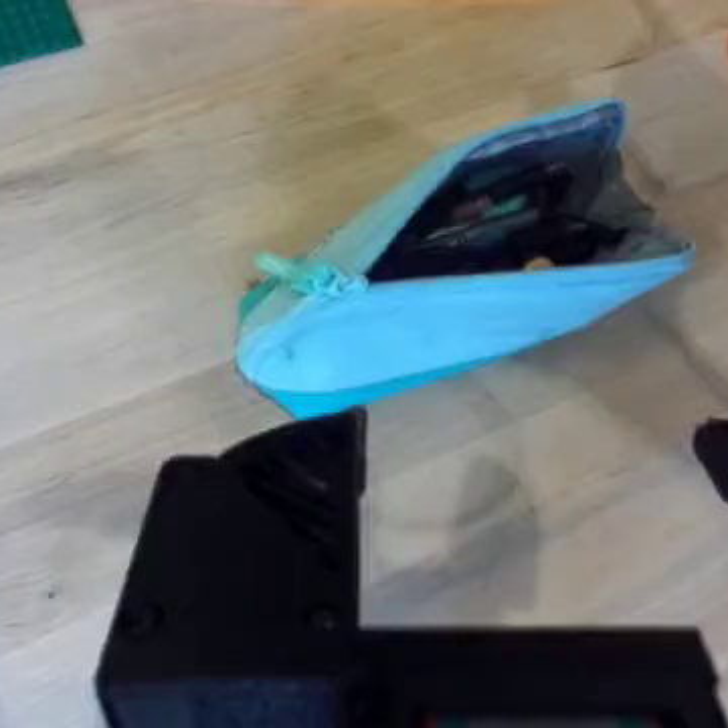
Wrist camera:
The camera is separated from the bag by 39.6 cm.
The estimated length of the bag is 22.9 cm.
